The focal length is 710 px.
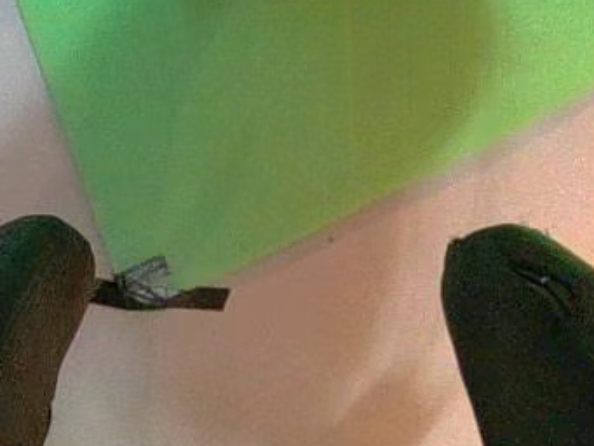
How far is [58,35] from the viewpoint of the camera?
11.77 inches

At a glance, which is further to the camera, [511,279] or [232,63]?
[232,63]

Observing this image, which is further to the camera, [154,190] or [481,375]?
[154,190]

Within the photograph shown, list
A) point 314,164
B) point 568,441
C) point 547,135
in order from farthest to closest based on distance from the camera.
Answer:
point 547,135, point 314,164, point 568,441

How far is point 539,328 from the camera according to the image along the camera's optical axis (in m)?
0.081

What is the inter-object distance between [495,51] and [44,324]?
1.401 feet

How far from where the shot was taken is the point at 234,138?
380mm

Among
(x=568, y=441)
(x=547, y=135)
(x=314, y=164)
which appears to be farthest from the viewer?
(x=547, y=135)

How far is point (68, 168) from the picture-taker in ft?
1.102

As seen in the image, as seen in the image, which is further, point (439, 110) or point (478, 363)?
point (439, 110)

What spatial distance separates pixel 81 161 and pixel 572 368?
0.297m

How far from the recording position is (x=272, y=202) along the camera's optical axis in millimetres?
420

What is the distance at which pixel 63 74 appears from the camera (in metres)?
0.309

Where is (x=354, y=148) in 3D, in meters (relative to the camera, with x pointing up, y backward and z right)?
(0.045, -0.435, 0.034)

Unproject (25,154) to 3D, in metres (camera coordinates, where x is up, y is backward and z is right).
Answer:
(0.032, -0.320, -0.127)

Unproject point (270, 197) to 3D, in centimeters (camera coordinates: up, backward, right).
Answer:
(1.5, -41.7, -1.6)

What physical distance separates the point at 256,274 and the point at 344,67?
13.8 centimetres

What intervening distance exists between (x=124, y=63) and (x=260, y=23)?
0.073 m

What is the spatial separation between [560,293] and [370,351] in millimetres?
493

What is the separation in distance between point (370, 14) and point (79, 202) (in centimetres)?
18.4

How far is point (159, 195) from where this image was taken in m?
0.372

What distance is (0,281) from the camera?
75mm

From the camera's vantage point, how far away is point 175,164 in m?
0.367
